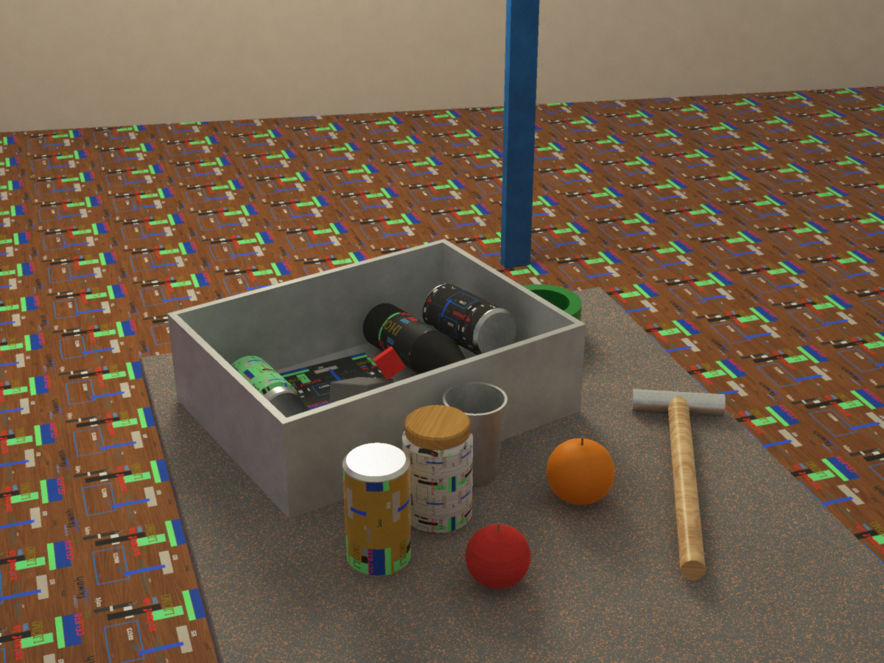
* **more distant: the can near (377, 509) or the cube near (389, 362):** The cube
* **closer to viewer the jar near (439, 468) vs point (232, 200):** The jar near (439, 468)
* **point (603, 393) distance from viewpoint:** 1.61 m
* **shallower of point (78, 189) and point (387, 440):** Point (387, 440)
